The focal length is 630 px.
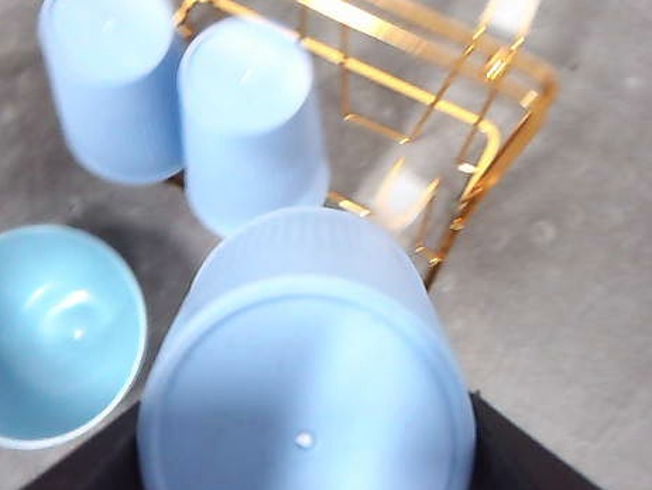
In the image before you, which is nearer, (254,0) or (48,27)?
(48,27)

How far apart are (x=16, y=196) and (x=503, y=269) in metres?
0.32

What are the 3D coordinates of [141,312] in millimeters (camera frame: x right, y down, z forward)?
(-99, 36, 336)

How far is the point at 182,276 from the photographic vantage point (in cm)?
39.9

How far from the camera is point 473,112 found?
0.42 meters

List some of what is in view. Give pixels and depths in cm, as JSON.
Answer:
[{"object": "light-blue ribbed cup", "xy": [304, 438], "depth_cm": 10.3}]

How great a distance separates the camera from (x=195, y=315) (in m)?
0.10

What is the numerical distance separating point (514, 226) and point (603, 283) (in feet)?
0.20

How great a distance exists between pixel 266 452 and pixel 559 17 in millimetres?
408

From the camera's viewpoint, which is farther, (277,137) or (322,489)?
(277,137)

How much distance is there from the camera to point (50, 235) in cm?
34.9

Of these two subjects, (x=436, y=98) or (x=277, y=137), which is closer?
(x=277, y=137)

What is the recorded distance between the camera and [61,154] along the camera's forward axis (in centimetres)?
41.8

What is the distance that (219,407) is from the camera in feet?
0.33

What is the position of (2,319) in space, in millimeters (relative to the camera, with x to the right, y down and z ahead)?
(-192, 44, 371)

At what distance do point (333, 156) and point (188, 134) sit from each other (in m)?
0.14

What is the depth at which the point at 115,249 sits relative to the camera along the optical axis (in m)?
0.40

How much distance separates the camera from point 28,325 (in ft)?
1.25
